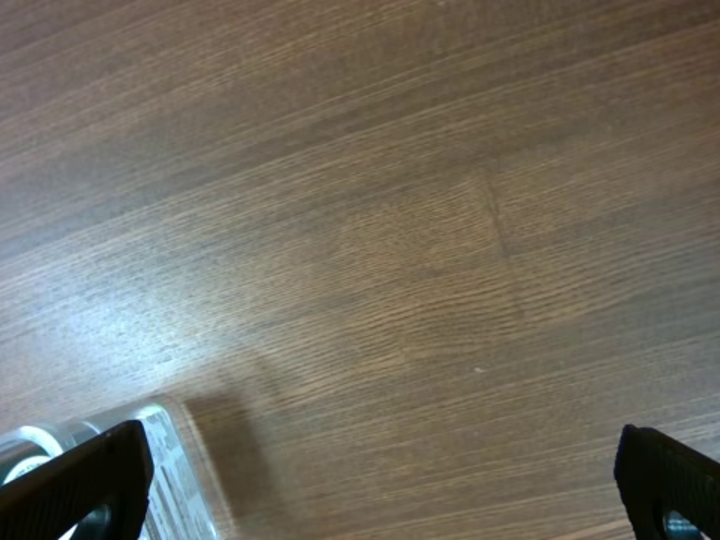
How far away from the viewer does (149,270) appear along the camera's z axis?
329 millimetres

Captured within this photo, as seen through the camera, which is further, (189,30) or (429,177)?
(189,30)

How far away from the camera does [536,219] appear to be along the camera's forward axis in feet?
0.94

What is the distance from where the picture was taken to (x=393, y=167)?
11.88 inches

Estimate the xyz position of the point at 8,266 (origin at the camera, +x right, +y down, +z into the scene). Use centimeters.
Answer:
(-23.9, -0.3, 34.8)

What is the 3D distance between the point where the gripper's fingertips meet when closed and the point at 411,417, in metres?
0.21

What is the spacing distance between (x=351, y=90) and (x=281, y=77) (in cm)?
4.7

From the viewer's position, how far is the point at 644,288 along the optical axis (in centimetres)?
27.2

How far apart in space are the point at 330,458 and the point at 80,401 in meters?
0.17

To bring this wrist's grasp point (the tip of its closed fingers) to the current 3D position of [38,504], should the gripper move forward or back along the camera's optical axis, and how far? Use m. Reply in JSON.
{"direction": "back", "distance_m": 0.027}

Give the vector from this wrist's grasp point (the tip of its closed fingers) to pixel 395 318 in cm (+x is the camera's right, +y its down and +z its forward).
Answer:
(1.5, -0.5, 20.4)

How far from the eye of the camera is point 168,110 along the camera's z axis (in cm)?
33.0

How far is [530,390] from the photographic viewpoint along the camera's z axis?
0.927 ft

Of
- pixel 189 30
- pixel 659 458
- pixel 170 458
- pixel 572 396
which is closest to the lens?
pixel 659 458

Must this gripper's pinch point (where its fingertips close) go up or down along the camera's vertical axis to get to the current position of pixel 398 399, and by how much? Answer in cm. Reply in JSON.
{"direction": "down", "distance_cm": 4.5}

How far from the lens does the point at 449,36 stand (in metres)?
0.30

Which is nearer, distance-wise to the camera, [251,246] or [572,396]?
[572,396]

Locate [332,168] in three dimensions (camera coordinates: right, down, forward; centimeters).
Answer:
(-1.7, -6.4, 30.9)

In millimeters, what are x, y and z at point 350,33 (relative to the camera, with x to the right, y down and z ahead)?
(-6, -150, 309)

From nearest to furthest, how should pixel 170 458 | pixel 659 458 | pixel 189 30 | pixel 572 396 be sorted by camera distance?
pixel 659 458 → pixel 572 396 → pixel 170 458 → pixel 189 30

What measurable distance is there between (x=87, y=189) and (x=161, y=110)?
0.241ft

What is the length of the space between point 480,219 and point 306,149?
0.388 feet

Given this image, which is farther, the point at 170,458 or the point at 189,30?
the point at 189,30

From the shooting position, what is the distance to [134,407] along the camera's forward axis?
32.8 cm

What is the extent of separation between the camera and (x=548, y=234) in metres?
0.28

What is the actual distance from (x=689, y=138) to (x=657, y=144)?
0.02 metres

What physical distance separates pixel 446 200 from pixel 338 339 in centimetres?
10.9
